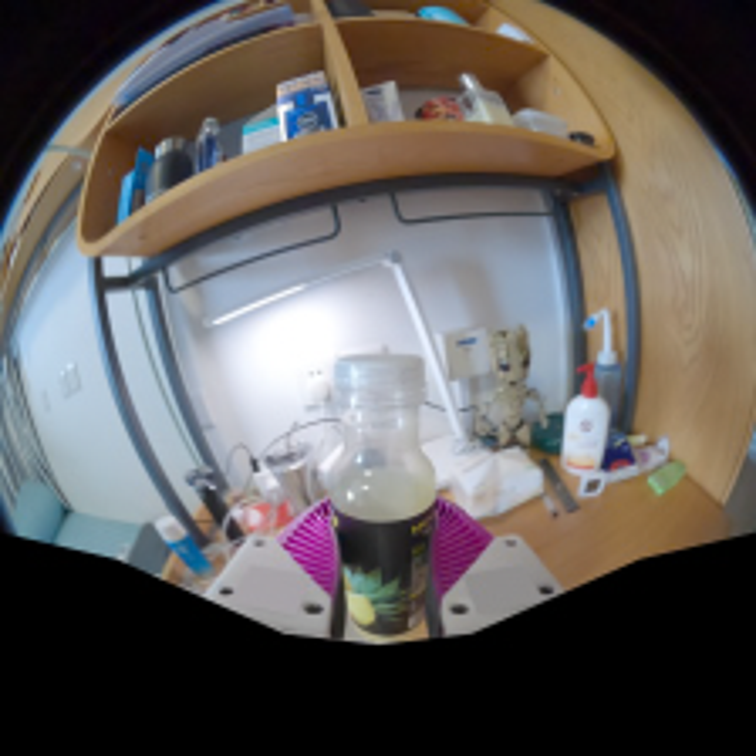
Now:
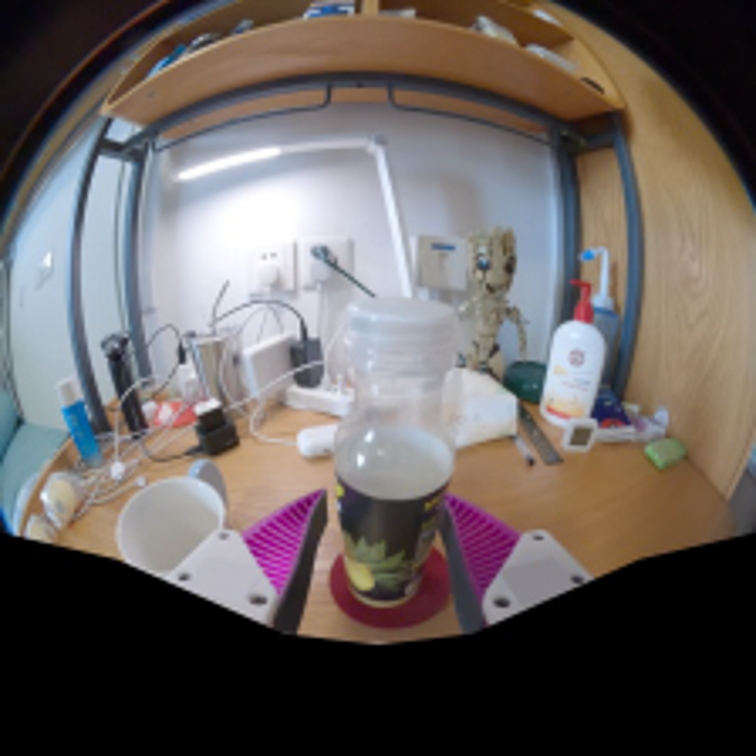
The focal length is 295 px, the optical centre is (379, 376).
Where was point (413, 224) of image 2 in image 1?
[436, 322]
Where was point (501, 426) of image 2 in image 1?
[531, 492]
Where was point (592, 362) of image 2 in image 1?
[598, 427]
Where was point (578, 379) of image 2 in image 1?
[589, 441]
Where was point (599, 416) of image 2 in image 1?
[607, 465]
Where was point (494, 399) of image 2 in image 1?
[525, 474]
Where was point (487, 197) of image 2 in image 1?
[495, 275]
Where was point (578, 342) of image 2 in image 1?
[587, 413]
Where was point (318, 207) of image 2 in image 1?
[350, 322]
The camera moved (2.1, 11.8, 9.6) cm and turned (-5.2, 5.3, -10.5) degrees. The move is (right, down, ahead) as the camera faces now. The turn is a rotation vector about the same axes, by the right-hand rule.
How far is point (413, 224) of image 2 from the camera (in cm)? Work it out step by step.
Same point in image 1: (436, 322)
Lens distortion: too large to triangulate
Estimated depth ~ 45.0 cm
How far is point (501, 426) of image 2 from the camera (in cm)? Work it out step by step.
Same point in image 1: (531, 492)
Lens distortion: too large to triangulate
Estimated depth ~ 32.1 cm
